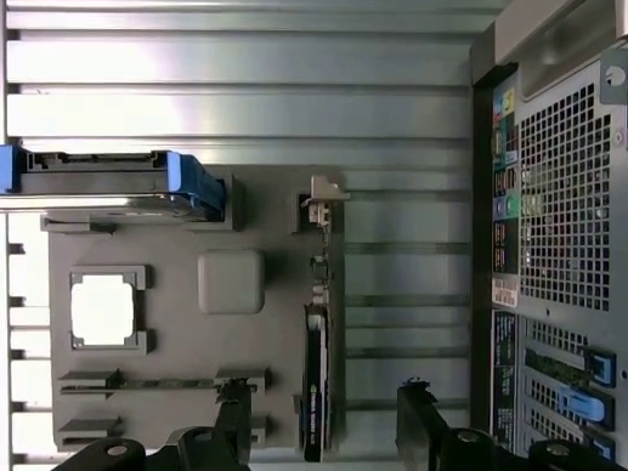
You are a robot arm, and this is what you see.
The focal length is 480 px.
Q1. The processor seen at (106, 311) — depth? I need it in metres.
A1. approximately 0.330 m

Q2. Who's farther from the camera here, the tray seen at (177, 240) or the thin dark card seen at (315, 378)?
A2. the tray

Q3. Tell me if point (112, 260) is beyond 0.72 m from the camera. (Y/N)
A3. N

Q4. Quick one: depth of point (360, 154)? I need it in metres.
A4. approximately 0.363 m

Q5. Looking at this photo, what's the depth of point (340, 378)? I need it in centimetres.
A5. approximately 35.5 cm

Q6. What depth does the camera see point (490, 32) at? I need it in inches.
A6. approximately 12.7 in

